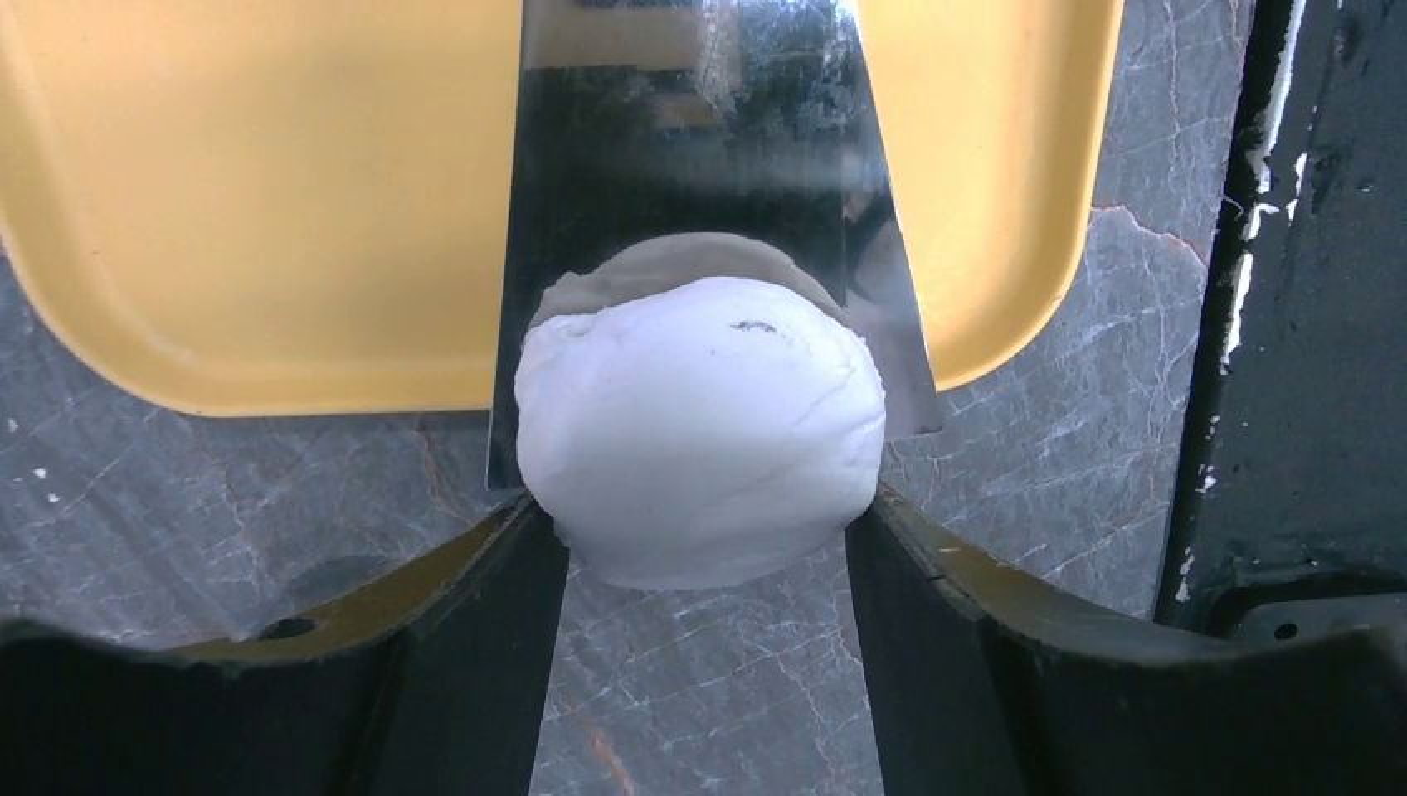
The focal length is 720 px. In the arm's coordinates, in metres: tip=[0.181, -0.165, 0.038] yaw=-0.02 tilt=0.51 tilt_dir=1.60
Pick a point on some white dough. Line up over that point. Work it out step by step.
White dough: pixel (701, 393)
Spot straight below the gripper: (705, 489)
Error right in the image ≈ 0.000 m
Error up in the image ≈ 0.033 m
Image right, in the arm's axes = (cos(yaw), sin(yaw)) = (cos(-0.02), sin(-0.02)) = (1.000, -0.020)
Image up, in the arm's axes = (-sin(yaw), cos(yaw)) = (0.020, 1.000)
Move = error right × image right + error up × image up = 0.000 × (1.000, -0.020) + 0.033 × (0.020, 1.000) = (0.001, 0.033) m
Goal = tip + move = (0.181, -0.165) + (0.001, 0.033) = (0.182, -0.132) m
Length of the move = √(0.001² + 0.033²) = 0.033 m
Already lined up (within 0.02 m)? 0.033 ≥ 0.02, so no
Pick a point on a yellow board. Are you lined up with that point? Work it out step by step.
Yellow board: pixel (256, 145)
Spot straight below the gripper: (705, 489)
Error right in the image ≈ -0.094 m
Error up in the image ≈ 0.068 m
Image right, in the arm's axes = (cos(yaw), sin(yaw)) = (cos(-0.02), sin(-0.02)) = (1.000, -0.020)
Image up, in the arm's axes = (-sin(yaw), cos(yaw)) = (0.020, 1.000)
Move = error right × image right + error up × image up = -0.094 × (1.000, -0.020) + 0.068 × (0.020, 1.000) = (-0.093, 0.070) m
Goal = tip + move = (0.181, -0.165) + (-0.093, 0.070) = (0.088, -0.095) m
Length of the move = √((-0.093)² + 0.070²) = 0.116 m
Lined up (within 0.02 m)? 0.116 ≥ 0.02, so no
